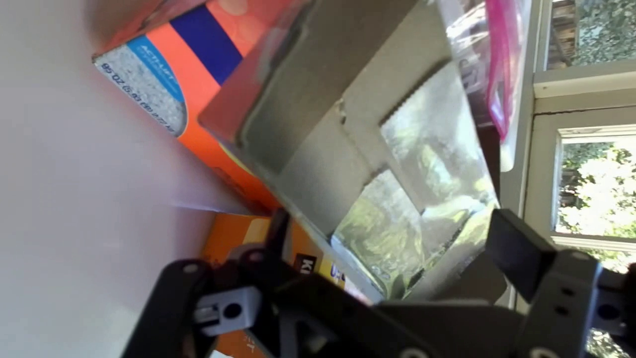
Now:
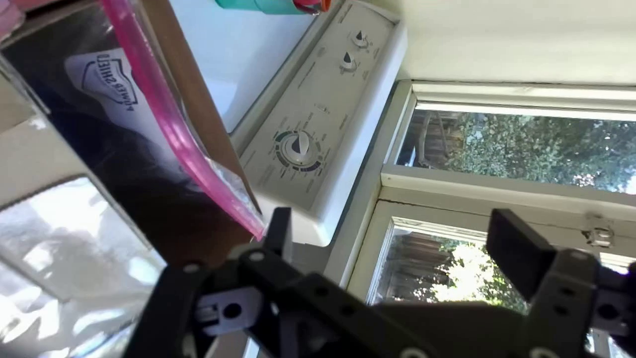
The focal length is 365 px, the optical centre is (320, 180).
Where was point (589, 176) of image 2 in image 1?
out of view
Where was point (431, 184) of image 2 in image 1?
[603, 81]
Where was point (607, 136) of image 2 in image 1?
out of view
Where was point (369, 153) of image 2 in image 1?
hidden
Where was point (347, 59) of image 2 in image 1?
out of view
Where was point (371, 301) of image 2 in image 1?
[557, 224]
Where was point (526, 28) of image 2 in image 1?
out of view
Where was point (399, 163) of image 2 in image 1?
[548, 69]
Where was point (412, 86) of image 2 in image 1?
out of view
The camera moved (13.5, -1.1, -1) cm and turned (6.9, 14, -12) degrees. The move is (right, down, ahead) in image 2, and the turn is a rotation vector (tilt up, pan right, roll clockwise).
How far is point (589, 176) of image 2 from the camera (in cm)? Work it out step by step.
Match in image 1: out of view, so can't triangulate
Depth by eye ~ 293.3 cm
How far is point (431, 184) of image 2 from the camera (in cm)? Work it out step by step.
Match in image 1: (603, 81)
Lens distortion: small
Corrected for the turn = (603, 81) rotated by (-6.9, -14, 12) degrees = (486, 180)
Shift in x = 486 - 431 = 55 px
Pixels from centre = 486 - 320 = 166 px
Depth = (focal length * move right - pixels from centre * move ahead) / shift = (365 * 13.5 - 166 * (-1)) / 55 = (4927.5 - (-166)) / 55 = 5093.5 / 55 = 92.6 cm
